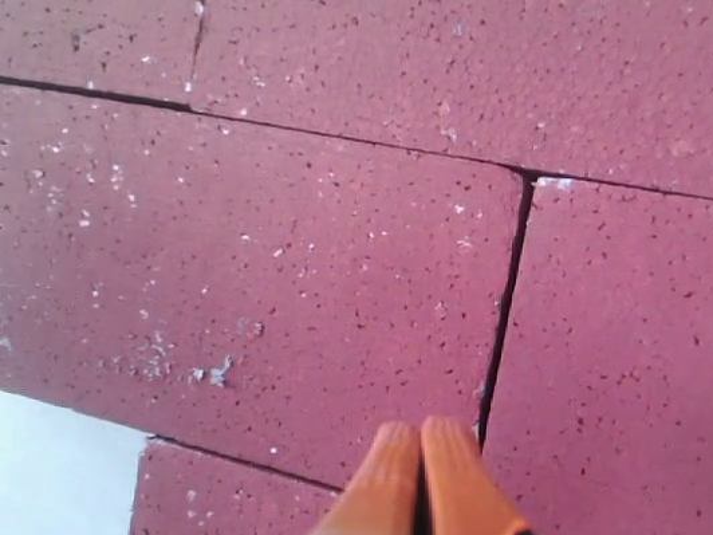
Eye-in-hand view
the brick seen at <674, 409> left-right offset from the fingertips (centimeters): 8 right
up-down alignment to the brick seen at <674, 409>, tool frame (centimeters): 3 down
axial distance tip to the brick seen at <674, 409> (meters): 0.08
